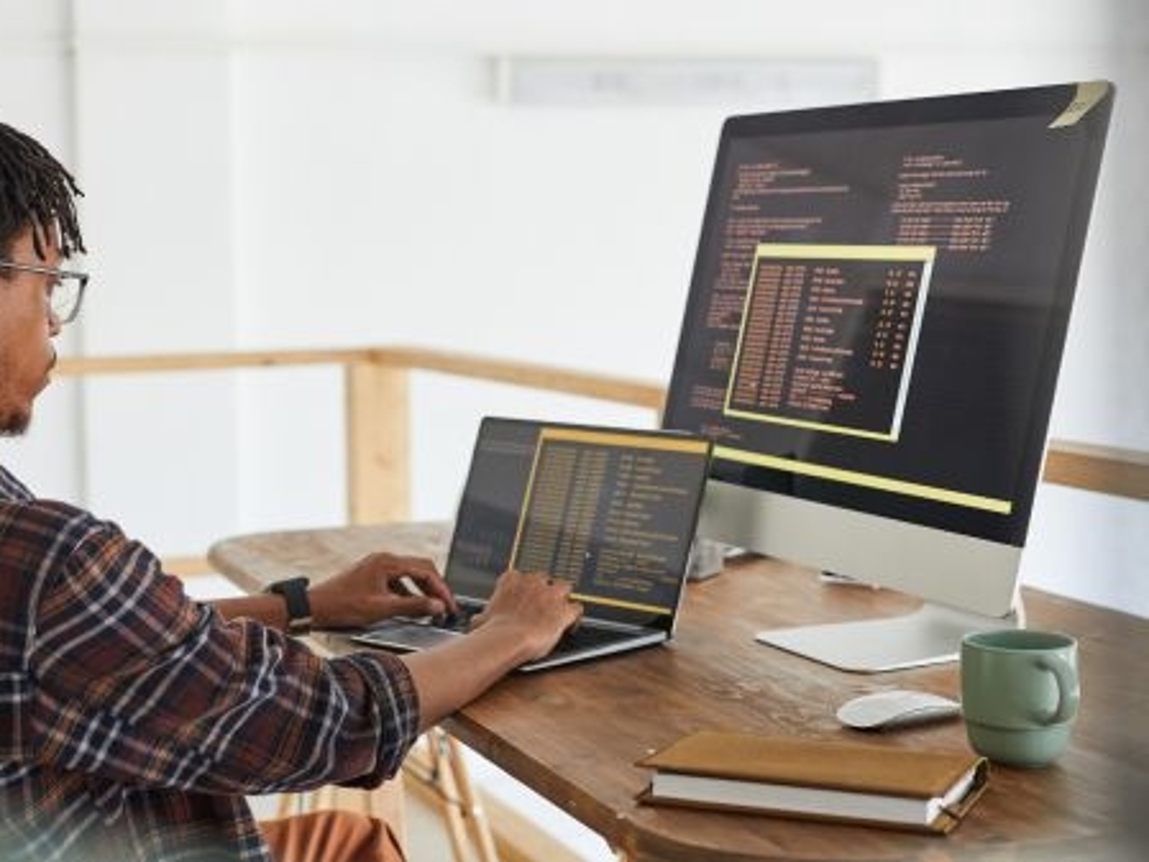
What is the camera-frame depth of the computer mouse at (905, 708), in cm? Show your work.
Opposite edges: (835, 718), (959, 702)
Actual size across the view: about 8.4 cm
Apparent size = sqrt((959 - 835)^2 + (718 - 702)^2) = 125 px
Focal length: about 1870 px
Distance from the camera = focal length * actual size / apparent size = 1870 * 8.4 / 125 = 125.7 cm
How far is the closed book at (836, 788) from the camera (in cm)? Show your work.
Opposite edges: (643, 760), (978, 795)
Actual size across the view: about 19.1 cm
Apparent size = sqrt((978 - 643)^2 + (795 - 760)^2) = 337 px
Distance from the camera = focal length * actual size / apparent size = 1870 * 19.1 / 337 = 106.0 cm
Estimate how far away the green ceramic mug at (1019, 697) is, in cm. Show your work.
Opposite edges: (1019, 628), (1019, 767)
Actual size across the view: about 8.5 cm
Apparent size = 767 - 628 = 139 px
Distance from the camera = focal length * actual size / apparent size = 1870 * 8.5 / 139 = 114.4 cm
